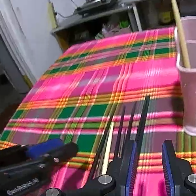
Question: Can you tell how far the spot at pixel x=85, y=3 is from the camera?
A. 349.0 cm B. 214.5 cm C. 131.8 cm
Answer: C. 131.8 cm

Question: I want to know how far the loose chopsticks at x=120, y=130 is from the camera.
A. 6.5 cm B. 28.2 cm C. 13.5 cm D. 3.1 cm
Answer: B. 28.2 cm

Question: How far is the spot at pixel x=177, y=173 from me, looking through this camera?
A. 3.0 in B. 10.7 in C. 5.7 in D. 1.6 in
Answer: A. 3.0 in

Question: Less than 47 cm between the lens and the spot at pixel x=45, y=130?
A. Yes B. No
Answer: A. Yes

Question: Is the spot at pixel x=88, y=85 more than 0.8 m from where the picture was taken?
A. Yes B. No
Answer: B. No

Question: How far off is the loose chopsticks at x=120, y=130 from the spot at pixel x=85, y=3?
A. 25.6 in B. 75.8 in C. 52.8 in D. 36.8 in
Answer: C. 52.8 in

